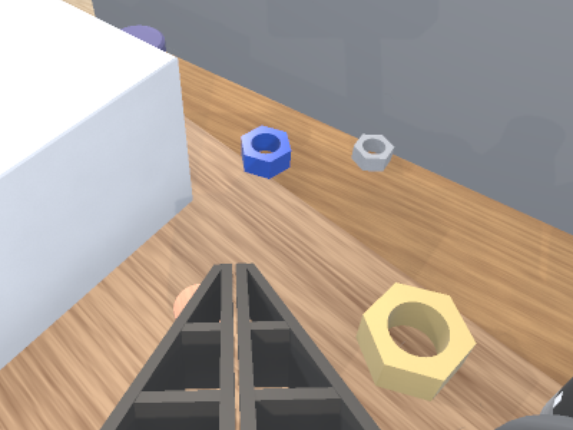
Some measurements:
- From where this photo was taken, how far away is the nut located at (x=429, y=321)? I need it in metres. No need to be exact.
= 0.25
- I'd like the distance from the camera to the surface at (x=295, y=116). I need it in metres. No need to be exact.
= 0.35
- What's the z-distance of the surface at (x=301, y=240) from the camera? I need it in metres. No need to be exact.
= 0.29
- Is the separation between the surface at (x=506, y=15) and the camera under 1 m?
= yes
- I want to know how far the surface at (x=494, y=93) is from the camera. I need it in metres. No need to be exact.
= 0.64
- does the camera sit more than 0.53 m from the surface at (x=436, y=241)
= no
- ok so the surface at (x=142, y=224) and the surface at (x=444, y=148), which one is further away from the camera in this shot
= surface at (x=444, y=148)
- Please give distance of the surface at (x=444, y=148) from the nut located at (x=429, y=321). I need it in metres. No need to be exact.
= 0.51
